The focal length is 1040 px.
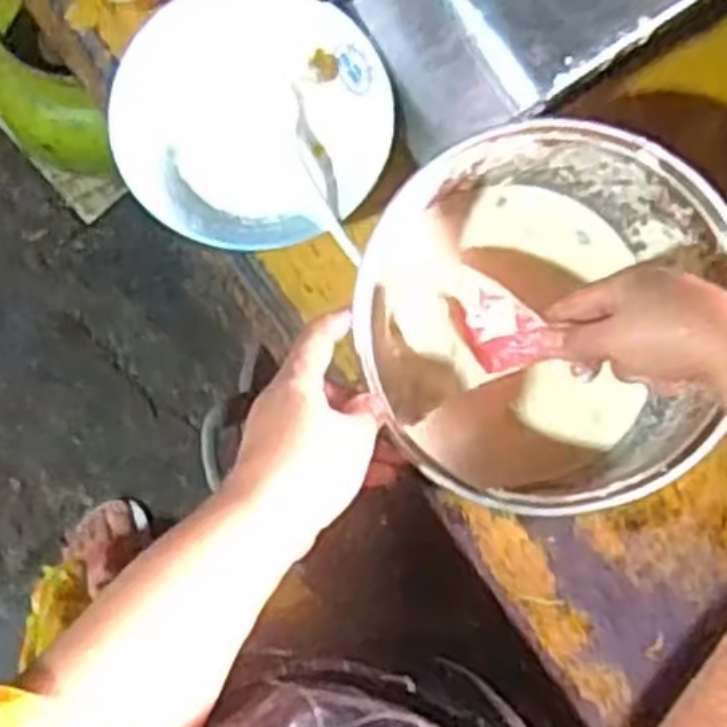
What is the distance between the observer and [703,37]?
0.678 meters

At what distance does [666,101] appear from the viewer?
685mm

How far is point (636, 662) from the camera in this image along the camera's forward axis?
2.128 feet

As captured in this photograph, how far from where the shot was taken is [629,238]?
0.646m

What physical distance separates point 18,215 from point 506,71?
0.865 m

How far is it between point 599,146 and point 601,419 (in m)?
0.166

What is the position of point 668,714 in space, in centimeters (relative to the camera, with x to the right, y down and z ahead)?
(18.1, 21.1, 64.6)

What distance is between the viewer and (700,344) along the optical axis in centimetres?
48.1

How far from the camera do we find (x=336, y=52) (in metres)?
0.626

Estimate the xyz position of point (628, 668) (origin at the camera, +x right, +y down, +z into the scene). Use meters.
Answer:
(0.158, 0.185, 0.648)

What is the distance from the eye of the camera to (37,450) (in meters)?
1.227

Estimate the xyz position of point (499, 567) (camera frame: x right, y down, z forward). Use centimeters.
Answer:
(8.1, 12.4, 64.4)

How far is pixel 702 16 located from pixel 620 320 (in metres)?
0.271

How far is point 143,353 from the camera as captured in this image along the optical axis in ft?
4.164

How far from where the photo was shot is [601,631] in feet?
2.129
